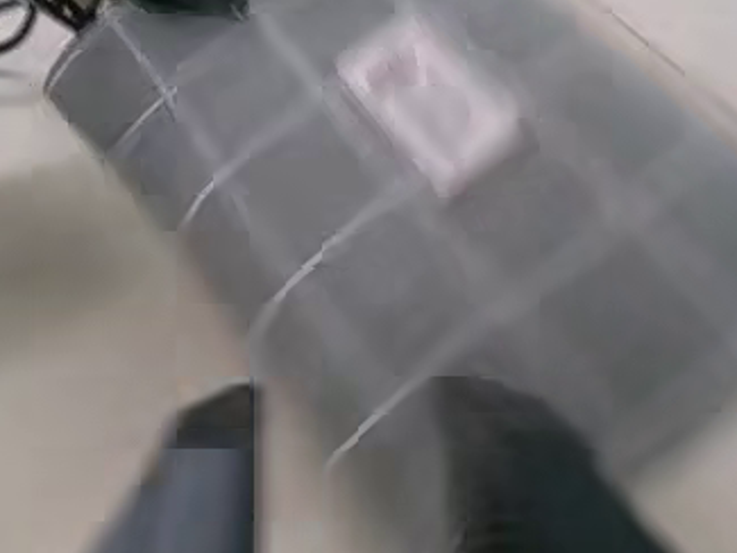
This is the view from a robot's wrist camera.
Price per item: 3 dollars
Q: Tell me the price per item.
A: The price is 3 dollars per item.
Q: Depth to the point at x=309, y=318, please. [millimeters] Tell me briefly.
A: The depth is 216 millimetres.
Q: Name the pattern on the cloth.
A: A grid of pale lines
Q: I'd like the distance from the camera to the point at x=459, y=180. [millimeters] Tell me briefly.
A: Depth: 224 millimetres.
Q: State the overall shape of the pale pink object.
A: Roughly rectangular
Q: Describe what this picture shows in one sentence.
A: A blurry view past two dark gripper fingers shows a grey checked cloth on a pale surface, with a pale pink and white object lying on it.
